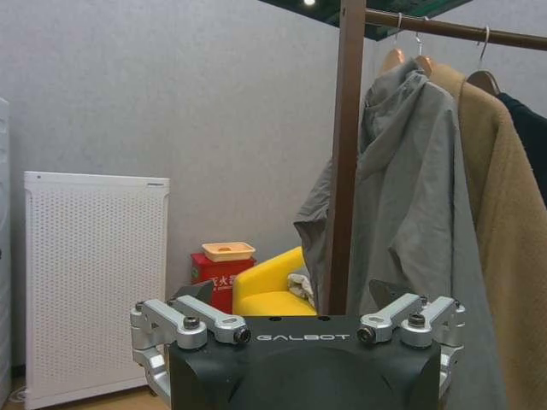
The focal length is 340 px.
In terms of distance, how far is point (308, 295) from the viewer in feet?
5.864

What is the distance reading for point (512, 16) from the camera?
163.6 centimetres

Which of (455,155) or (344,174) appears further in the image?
(344,174)

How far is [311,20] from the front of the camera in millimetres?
2247

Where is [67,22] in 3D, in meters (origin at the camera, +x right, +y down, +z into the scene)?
(-1.026, -0.926, 1.656)

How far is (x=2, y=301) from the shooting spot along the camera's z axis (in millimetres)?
1455

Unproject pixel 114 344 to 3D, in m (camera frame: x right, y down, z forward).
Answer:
(-0.750, 0.633, 1.559)

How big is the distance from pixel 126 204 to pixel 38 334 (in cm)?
65.1

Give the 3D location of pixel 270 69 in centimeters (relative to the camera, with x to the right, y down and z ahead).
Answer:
(-2.9, -90.6, 217.9)

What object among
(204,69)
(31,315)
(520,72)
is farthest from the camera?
(204,69)

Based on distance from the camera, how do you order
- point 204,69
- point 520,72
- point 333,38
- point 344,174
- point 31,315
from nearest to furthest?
1. point 344,174
2. point 31,315
3. point 520,72
4. point 204,69
5. point 333,38

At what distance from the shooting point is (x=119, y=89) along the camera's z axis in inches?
70.66

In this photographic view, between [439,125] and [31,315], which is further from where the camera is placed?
[31,315]

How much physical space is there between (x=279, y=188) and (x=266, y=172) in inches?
5.85

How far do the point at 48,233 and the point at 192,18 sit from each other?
4.579ft

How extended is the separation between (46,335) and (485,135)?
1715mm

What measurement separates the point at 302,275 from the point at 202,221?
702 mm

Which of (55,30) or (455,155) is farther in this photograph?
(55,30)

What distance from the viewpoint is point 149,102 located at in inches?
73.70

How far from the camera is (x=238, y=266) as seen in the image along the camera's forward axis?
1.956 metres

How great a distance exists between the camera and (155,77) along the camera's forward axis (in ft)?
6.134

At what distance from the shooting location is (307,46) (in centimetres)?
228.3

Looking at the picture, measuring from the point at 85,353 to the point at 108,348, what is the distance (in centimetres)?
9.0
